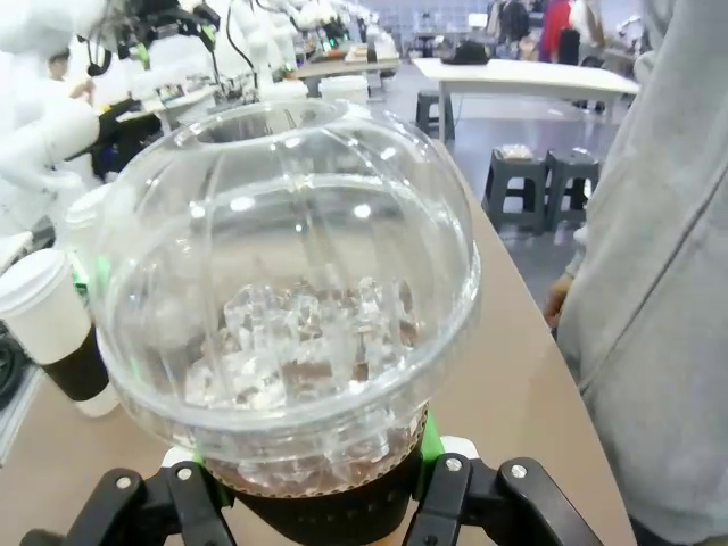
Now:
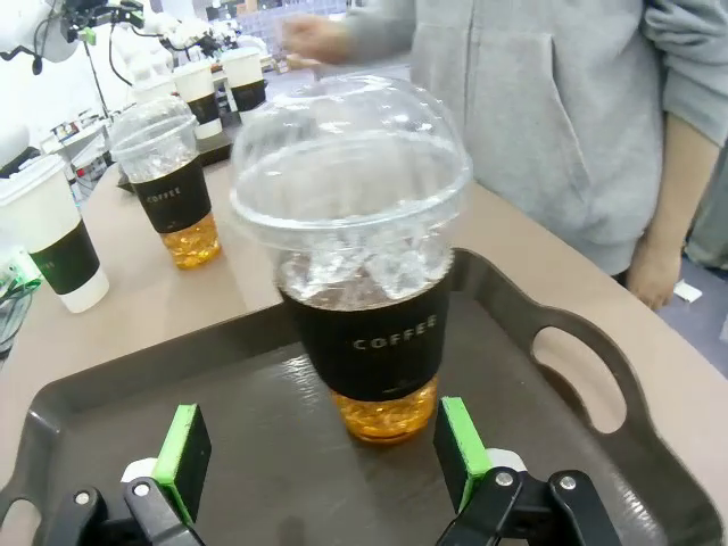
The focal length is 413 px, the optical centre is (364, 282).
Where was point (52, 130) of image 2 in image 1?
[156, 89]
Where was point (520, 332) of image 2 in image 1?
out of view
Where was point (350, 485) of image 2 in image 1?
out of view
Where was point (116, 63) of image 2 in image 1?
[233, 33]
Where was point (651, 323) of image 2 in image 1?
out of view
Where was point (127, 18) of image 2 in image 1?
[199, 32]
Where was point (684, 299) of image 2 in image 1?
out of view
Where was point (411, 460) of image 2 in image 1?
out of view
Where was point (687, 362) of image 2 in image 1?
out of view
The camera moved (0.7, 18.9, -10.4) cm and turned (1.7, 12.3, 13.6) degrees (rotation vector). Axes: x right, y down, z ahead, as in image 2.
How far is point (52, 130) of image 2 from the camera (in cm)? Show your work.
Same point in image 1: (156, 89)
Lens distortion: too large to triangulate
Depth ≈ 174.2 cm
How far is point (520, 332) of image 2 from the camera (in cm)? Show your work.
Same point in image 1: out of view, so can't triangulate
Depth ≈ 26.2 cm
